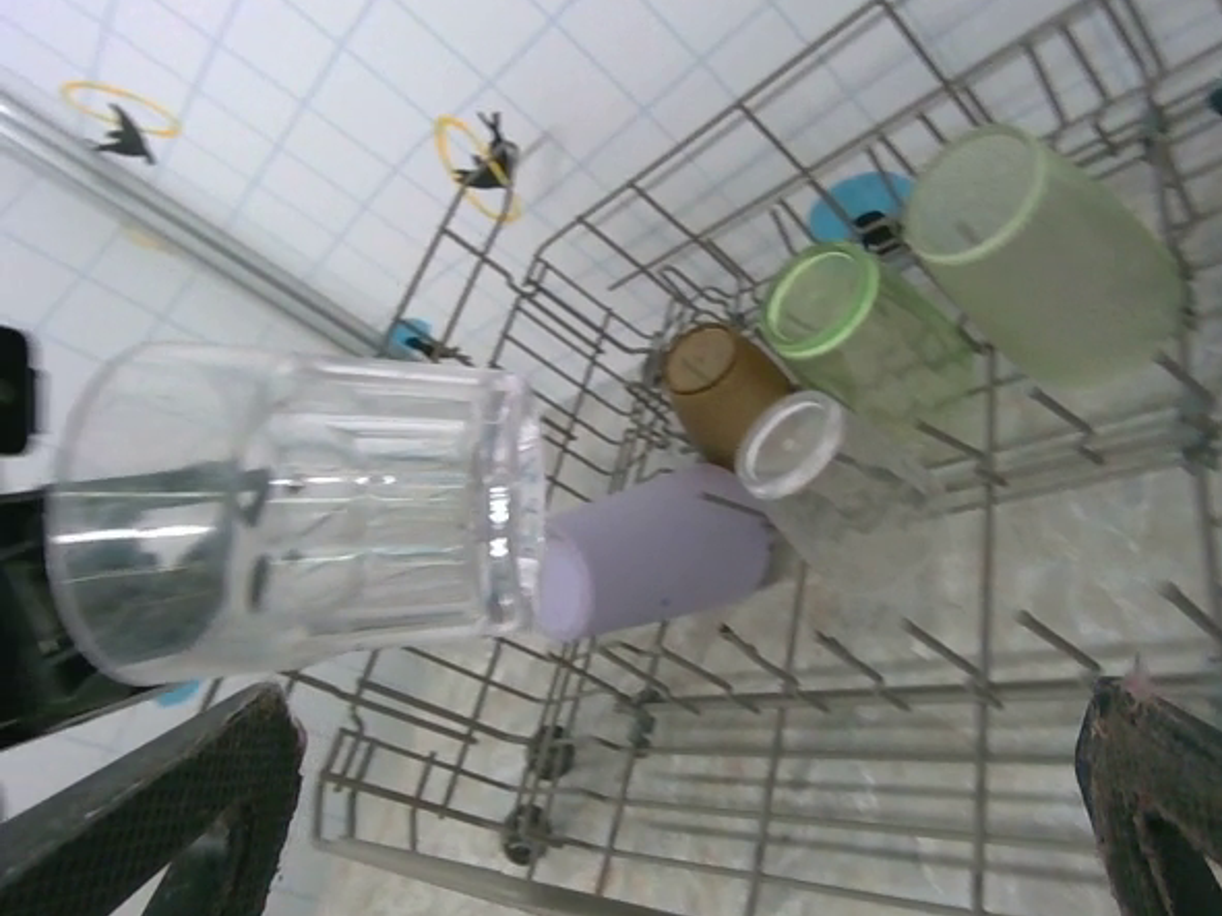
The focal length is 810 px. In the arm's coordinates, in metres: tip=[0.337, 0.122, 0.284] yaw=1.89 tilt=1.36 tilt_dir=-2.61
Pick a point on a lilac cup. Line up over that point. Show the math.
Lilac cup: at (652, 553)
Where the gripper would land: below the picture
Error right in the picture ≈ -0.178 m
Error up in the picture ≈ 0.213 m
Picture right, in the arm's axes = (cos(yaw), sin(yaw)) = (cos(1.89), sin(1.89)) = (-0.314, 0.949)
Picture up, in the arm's axes = (-sin(yaw), cos(yaw)) = (-0.949, -0.314)
Move = error right × picture right + error up × picture up = -0.178 × (-0.314, 0.949) + 0.213 × (-0.949, -0.314) = (-0.146, -0.236) m
Target = tip + move = (0.337, 0.122) + (-0.146, -0.236) = (0.191, -0.114) m
Distance to move = √((-0.146)² + (-0.236)²) = 0.278 m
Lined up already (within 0.02 m)? 0.278 ≥ 0.02, so no
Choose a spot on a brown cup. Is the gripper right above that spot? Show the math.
Brown cup: at (724, 387)
Where the gripper would land: below the picture
Error right in the picture ≈ -0.121 m
Error up in the picture ≈ 0.294 m
Picture right, in the arm's axes = (cos(yaw), sin(yaw)) = (cos(1.89), sin(1.89)) = (-0.314, 0.949)
Picture up, in the arm's axes = (-sin(yaw), cos(yaw)) = (-0.949, -0.314)
Move = error right × picture right + error up × picture up = -0.121 × (-0.314, 0.949) + 0.294 × (-0.949, -0.314) = (-0.241, -0.207) m
Target = tip + move = (0.337, 0.122) + (-0.241, -0.207) = (0.096, -0.085) m
Distance to move = √((-0.241)² + (-0.207)²) = 0.318 m
Lined up (within 0.02 m)? 0.318 ≥ 0.02, so no
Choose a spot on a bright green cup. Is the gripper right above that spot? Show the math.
Bright green cup: at (869, 325)
Where the gripper would land: below the picture
Error right in the picture ≈ -0.030 m
Error up in the picture ≈ 0.260 m
Picture right, in the arm's axes = (cos(yaw), sin(yaw)) = (cos(1.89), sin(1.89)) = (-0.314, 0.949)
Picture up, in the arm's axes = (-sin(yaw), cos(yaw)) = (-0.949, -0.314)
Move = error right × picture right + error up × picture up = -0.030 × (-0.314, 0.949) + 0.260 × (-0.949, -0.314) = (-0.237, -0.110) m
Target = tip + move = (0.337, 0.122) + (-0.237, -0.110) = (0.100, 0.012) m
Distance to move = √((-0.237)² + (-0.110)²) = 0.261 m
Lined up (within 0.02 m)? 0.261 ≥ 0.02, so no
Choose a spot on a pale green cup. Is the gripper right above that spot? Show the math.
Pale green cup: at (1045, 253)
Where the gripper would land: below the picture
Error right in the picture ≈ 0.049 m
Error up in the picture ≈ 0.215 m
Picture right, in the arm's axes = (cos(yaw), sin(yaw)) = (cos(1.89), sin(1.89)) = (-0.314, 0.949)
Picture up, in the arm's axes = (-sin(yaw), cos(yaw)) = (-0.949, -0.314)
Move = error right × picture right + error up × picture up = 0.049 × (-0.314, 0.949) + 0.215 × (-0.949, -0.314) = (-0.219, -0.021) m
Target = tip + move = (0.337, 0.122) + (-0.219, -0.021) = (0.118, 0.101) m
Distance to move = √((-0.219)² + (-0.021)²) = 0.220 m
Lined up (within 0.02 m)? 0.220 ≥ 0.02, so no
